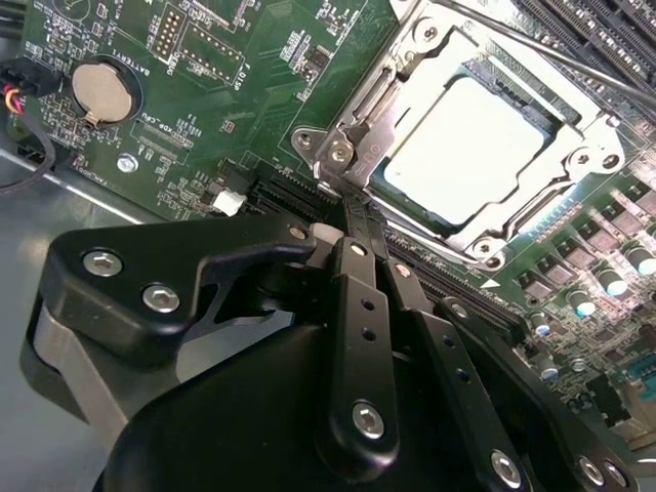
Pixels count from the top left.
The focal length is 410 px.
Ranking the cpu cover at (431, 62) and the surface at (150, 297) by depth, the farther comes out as the cpu cover at (431, 62).
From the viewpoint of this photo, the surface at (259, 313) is 4.2 in away.
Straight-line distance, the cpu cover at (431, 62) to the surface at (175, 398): 4.5 in.
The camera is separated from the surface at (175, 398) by 2.4 in.
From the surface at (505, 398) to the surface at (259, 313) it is 2.5 in.
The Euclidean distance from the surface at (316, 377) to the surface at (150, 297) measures 1.3 in.
